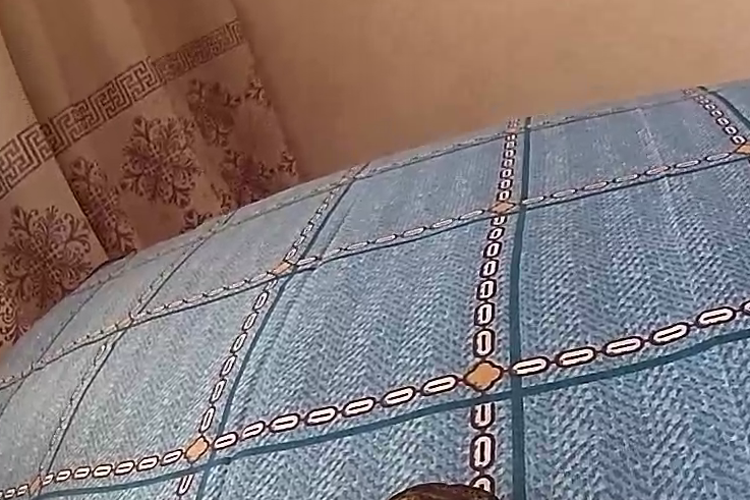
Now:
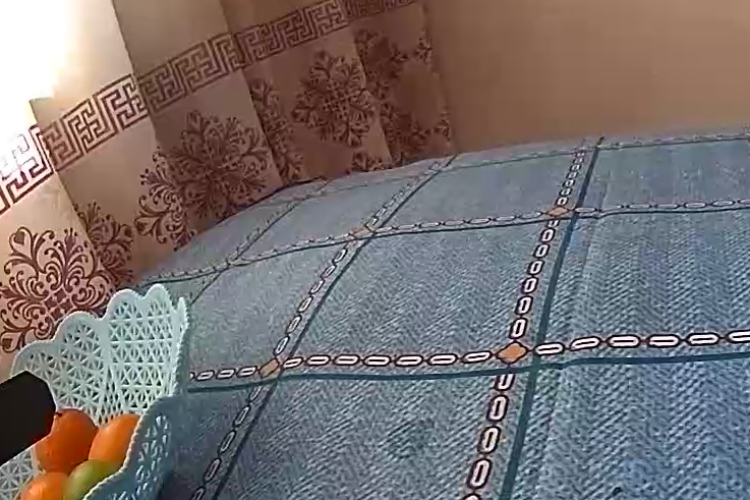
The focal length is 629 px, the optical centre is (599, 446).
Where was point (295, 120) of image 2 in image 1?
[124, 191]
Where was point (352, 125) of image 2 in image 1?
[178, 185]
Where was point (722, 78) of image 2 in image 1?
[558, 65]
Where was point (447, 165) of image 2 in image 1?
[223, 226]
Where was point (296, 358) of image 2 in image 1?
[53, 476]
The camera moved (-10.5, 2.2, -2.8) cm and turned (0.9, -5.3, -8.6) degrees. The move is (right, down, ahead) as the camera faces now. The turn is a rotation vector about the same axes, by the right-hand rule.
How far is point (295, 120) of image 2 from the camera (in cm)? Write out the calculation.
Match in image 1: (124, 191)
Lens distortion: too large to triangulate
Depth by eye ≈ 69.7 cm
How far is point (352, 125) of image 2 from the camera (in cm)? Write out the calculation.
Match in image 1: (178, 185)
Lens distortion: too large to triangulate
Depth by eye ≈ 73.4 cm
